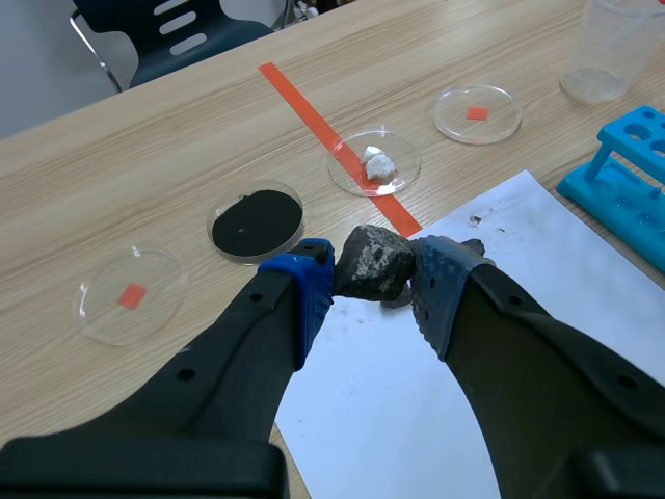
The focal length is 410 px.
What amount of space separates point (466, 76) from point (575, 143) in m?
0.149

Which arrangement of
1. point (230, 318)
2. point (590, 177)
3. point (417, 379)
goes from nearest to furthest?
point (230, 318), point (417, 379), point (590, 177)

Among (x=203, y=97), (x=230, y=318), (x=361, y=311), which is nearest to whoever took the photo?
(x=230, y=318)

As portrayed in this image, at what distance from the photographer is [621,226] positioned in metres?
0.328

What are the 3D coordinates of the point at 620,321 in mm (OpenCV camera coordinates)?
(208, 48, 296)

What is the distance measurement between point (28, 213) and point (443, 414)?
1.427ft

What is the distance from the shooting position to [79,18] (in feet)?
2.895

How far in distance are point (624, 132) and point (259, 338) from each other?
1.082ft

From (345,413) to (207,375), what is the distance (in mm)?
223

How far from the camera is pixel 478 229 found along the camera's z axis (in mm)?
352

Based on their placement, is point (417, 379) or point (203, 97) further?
point (203, 97)

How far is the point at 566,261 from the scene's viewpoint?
327 millimetres

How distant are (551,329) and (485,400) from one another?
3.2 centimetres

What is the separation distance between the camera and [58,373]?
0.313m

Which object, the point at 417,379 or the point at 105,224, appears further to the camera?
the point at 105,224

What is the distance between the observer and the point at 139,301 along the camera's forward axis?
34.2 centimetres

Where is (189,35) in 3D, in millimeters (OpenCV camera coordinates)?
(-404, -610, 1116)

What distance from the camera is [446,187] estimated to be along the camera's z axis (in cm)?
38.3

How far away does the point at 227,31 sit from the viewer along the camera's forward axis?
114.9 cm

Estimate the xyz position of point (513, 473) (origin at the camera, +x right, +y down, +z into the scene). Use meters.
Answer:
(0.042, 0.051, 0.096)

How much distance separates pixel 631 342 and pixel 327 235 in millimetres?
244

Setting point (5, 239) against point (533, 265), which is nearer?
point (533, 265)

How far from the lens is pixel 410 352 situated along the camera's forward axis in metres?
0.298
